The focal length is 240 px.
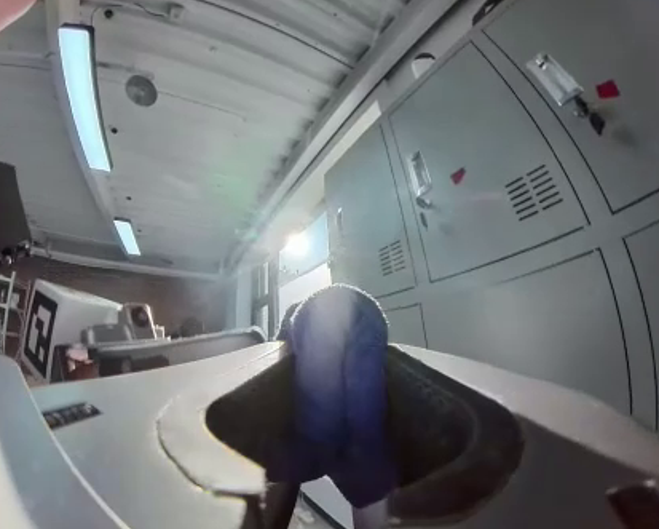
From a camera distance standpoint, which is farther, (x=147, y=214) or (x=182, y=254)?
(x=182, y=254)

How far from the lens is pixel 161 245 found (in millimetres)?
3745

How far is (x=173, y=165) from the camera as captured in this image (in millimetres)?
2031

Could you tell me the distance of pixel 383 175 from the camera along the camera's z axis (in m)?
0.538

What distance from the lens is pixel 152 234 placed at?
10.941 ft

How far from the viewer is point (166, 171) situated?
2095 millimetres

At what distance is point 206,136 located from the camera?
175.4 centimetres

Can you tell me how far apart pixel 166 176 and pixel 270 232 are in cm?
137.8

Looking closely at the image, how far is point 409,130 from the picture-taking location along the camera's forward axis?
0.471 m

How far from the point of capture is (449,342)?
36.9cm

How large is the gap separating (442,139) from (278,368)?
18.78 inches

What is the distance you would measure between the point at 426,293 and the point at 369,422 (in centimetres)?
36.9

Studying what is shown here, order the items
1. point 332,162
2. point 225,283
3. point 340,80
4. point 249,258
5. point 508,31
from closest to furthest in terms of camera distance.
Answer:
1. point 508,31
2. point 340,80
3. point 332,162
4. point 249,258
5. point 225,283

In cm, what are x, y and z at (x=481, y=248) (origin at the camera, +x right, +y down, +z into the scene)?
(23.5, -2.0, 33.3)

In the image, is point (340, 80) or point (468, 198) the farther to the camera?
point (340, 80)

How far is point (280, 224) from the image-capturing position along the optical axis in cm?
284.6

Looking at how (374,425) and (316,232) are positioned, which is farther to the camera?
(316,232)

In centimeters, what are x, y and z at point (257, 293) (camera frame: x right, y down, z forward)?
(-123.8, 50.7, 412.8)

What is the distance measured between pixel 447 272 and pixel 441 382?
35.7cm

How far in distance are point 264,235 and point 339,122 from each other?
194.3 cm

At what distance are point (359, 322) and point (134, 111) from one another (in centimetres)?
229.7

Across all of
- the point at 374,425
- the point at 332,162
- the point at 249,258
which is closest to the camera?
the point at 374,425

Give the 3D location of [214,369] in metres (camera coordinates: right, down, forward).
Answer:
(-0.038, 0.035, 0.074)
